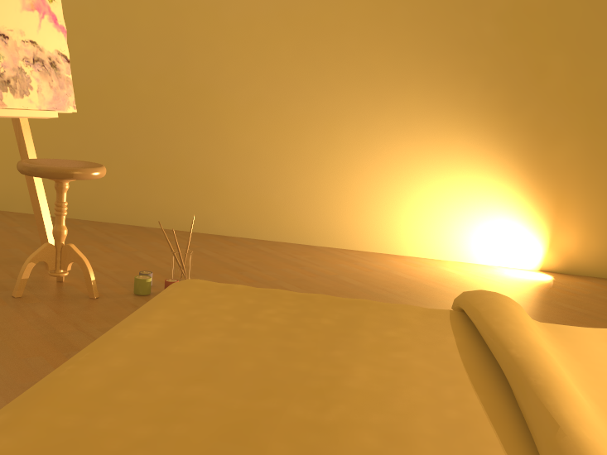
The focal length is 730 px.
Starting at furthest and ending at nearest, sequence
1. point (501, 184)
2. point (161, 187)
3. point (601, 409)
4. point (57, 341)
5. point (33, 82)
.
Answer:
point (161, 187)
point (501, 184)
point (33, 82)
point (57, 341)
point (601, 409)

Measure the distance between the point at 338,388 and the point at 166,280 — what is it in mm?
2149

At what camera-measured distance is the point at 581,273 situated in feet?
14.7

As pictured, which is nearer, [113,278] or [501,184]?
[113,278]

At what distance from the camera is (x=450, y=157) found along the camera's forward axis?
448cm

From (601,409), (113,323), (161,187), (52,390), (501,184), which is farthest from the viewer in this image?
(161,187)

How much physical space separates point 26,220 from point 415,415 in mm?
4043

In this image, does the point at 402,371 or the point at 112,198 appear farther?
the point at 112,198

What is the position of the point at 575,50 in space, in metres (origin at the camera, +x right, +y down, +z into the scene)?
(1.61, -1.05, 4.28)

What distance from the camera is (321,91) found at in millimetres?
4526

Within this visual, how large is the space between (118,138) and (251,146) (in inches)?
34.4

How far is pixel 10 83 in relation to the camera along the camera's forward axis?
10.9 feet

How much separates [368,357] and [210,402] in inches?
14.5

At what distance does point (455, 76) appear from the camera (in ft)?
14.4

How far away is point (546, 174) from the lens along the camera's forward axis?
14.5ft

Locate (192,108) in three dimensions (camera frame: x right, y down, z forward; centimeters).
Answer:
(-70, -75, 466)

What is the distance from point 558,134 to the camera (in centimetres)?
436

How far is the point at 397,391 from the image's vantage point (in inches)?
48.2

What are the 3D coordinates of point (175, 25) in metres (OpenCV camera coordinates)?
(-0.80, -1.26, 4.59)

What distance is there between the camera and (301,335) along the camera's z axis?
1.47m

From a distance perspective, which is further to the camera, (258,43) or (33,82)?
(258,43)

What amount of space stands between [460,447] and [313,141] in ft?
12.0

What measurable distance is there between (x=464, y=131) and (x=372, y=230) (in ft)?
2.75
